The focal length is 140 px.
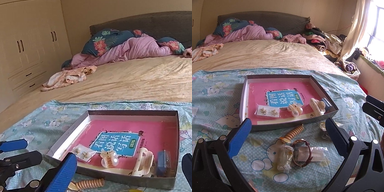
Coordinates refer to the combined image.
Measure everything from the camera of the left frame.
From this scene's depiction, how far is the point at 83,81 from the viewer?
3.672 feet

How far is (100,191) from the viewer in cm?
22.9

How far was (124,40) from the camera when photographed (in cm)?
154.0

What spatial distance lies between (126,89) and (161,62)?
67.7 centimetres

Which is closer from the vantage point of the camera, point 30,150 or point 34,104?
point 30,150

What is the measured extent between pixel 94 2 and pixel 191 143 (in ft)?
9.322

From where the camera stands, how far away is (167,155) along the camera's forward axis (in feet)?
0.723

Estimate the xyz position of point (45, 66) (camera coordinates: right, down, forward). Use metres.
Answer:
(-1.005, -0.586, 2.589)

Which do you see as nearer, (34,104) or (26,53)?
(34,104)

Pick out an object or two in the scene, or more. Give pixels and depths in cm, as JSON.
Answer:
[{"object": "tan sheet", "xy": [153, 76], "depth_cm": 77.9}, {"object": "tray", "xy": [173, 145], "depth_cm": 27.4}]

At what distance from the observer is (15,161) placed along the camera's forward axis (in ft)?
0.439

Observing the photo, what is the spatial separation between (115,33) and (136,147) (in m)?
1.579

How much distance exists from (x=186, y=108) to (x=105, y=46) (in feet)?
4.170

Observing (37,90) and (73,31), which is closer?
(37,90)

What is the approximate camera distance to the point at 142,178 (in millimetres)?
194

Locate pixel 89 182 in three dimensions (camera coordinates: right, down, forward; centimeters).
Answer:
(-2.2, 16.8, 24.4)

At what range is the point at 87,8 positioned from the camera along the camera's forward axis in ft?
7.974

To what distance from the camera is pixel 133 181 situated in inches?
8.24
